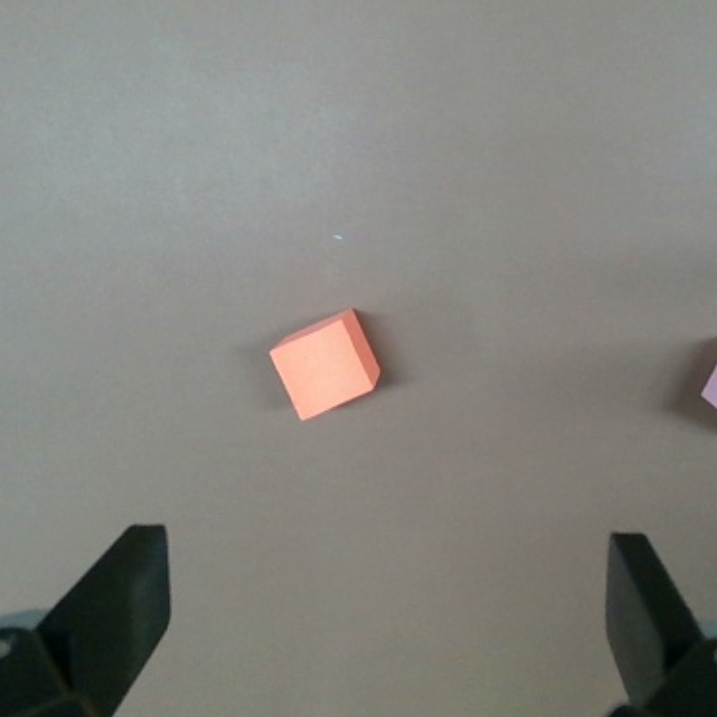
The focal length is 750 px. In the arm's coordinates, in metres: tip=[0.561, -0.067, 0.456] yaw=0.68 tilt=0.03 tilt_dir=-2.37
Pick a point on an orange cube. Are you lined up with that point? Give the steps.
Orange cube: pixel (324, 361)
Spot straight below the gripper: (439, 312)
Offset right in the picture ≈ -0.087 m
Offset up in the picture ≈ -0.030 m
Picture right, in the arm's axes = (cos(yaw), sin(yaw)) = (cos(0.68), sin(0.68)) = (0.778, 0.629)
Picture up, in the arm's axes = (-sin(yaw), cos(yaw)) = (-0.629, 0.778)
Move = offset right × picture right + offset up × picture up = -0.087 × (0.778, 0.629) + (-0.030) × (-0.629, 0.778) = (-0.049, -0.078) m
Target = tip + move = (0.561, -0.067) + (-0.049, -0.078) = (0.512, -0.145) m
Length of the move = √((-0.049)² + (-0.078)²) = 0.092 m
Lined up (within 0.02 m)? 0.092 ≥ 0.02, so no
